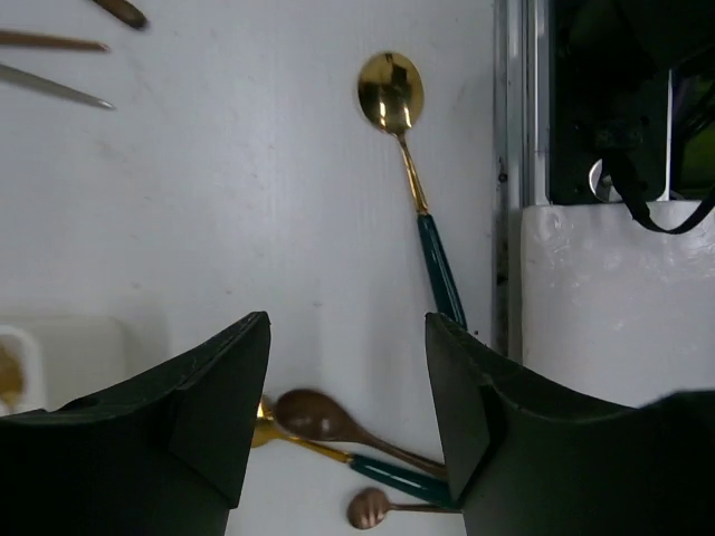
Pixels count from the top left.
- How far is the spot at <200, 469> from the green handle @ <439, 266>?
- Around 20.8 centimeters, point to point.
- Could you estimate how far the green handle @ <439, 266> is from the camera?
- The depth is 27.4 centimeters.
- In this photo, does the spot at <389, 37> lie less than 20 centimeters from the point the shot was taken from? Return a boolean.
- False
